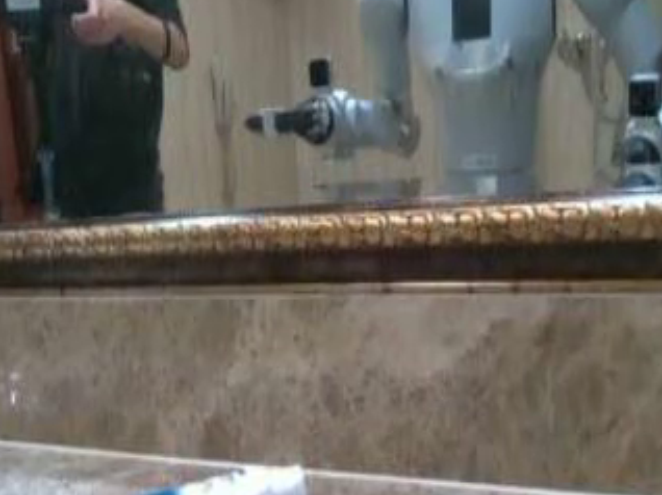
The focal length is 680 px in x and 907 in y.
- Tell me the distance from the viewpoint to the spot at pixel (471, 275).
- 0.52 meters
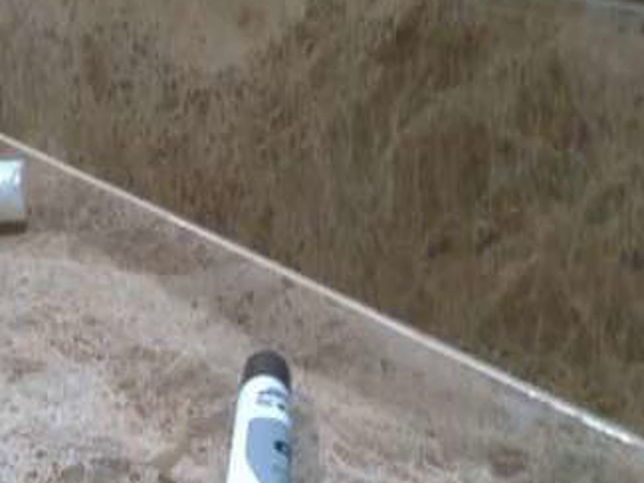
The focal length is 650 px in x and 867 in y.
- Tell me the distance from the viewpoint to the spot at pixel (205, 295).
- 0.32 meters
